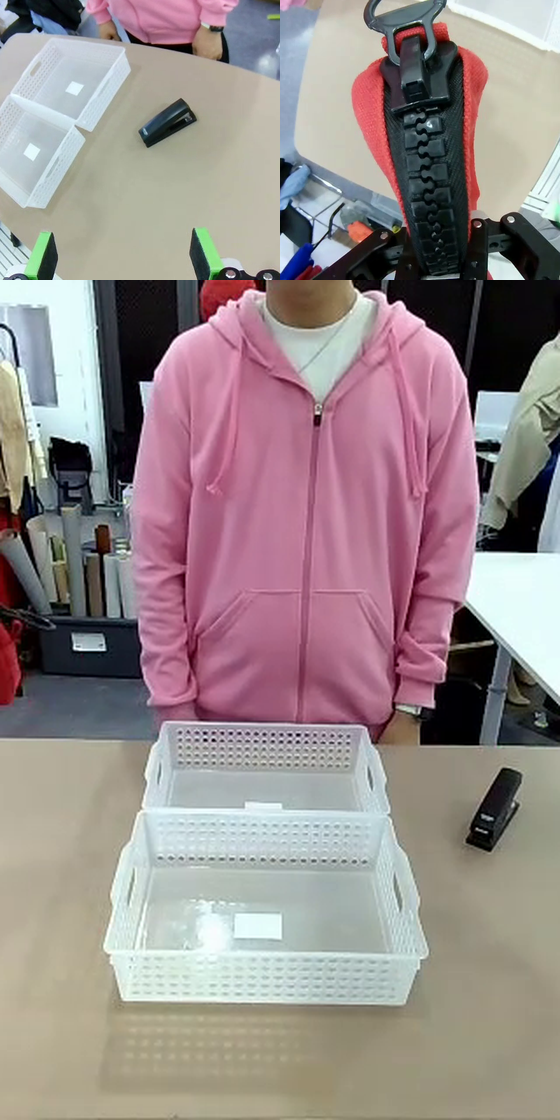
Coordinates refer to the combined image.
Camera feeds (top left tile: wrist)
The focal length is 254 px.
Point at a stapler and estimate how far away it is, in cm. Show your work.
Pixel: (168, 122)
Endpoints: (140, 136), (190, 108)
Apparent size = √((190 − 140)² + (136 − 108)²) = 57 px
True size ≈ 11.1 cm
Depth = focal length × true size ÷ apparent size = 254 × 11.1 ÷ 57 = 49.5 cm
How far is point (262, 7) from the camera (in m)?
1.581
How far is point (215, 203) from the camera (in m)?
0.437
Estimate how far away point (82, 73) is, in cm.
67.9
